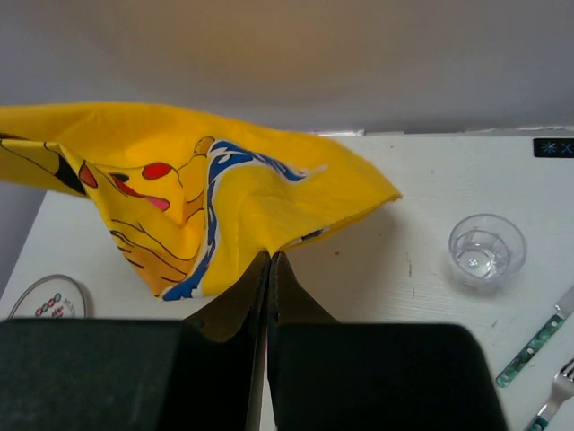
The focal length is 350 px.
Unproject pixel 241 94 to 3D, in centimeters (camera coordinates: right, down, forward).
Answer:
(-7.9, -21.9, 60.8)

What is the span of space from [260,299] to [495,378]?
47.0cm

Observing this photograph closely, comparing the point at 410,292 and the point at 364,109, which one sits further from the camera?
the point at 364,109

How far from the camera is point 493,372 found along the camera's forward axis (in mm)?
442

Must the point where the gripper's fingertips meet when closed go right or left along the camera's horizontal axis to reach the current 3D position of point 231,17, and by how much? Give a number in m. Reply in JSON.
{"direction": "left", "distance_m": 0.067}

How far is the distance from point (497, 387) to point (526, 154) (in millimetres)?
340

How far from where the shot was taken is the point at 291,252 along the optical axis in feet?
1.92

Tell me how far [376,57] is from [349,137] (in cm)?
17.1

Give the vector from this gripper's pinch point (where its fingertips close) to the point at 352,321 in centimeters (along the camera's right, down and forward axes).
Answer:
(10.3, 13.1, 36.8)

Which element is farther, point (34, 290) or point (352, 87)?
point (34, 290)

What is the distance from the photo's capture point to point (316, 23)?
44.9cm

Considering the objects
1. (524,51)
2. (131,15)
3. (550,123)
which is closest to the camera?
(524,51)

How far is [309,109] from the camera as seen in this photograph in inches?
24.11

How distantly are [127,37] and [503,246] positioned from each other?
63.1 centimetres

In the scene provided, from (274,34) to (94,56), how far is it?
0.32 metres

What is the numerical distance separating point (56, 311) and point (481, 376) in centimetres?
82.6

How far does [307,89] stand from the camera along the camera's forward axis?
22.34 inches

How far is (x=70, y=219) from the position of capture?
77.1 cm

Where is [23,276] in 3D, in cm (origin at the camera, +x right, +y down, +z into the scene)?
(-57.1, 12.0, 75.2)

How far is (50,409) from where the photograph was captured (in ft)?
0.10

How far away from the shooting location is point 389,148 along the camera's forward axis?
1.979 feet

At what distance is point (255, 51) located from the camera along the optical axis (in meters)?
0.51

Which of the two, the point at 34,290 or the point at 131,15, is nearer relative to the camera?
the point at 131,15

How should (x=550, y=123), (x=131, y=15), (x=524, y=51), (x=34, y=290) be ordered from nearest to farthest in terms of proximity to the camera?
(x=524, y=51) → (x=131, y=15) → (x=550, y=123) → (x=34, y=290)

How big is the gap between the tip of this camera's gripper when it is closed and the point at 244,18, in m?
0.42

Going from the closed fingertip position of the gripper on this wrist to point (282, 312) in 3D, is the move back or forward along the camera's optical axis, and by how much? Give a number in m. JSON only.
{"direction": "back", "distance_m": 0.066}

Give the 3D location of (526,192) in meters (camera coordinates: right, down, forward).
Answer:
(0.351, -0.041, 0.510)
